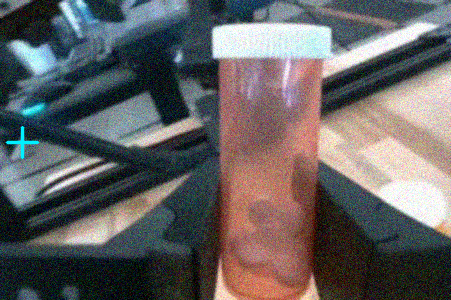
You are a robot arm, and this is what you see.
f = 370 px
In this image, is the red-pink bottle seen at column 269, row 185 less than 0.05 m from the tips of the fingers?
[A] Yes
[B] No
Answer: A
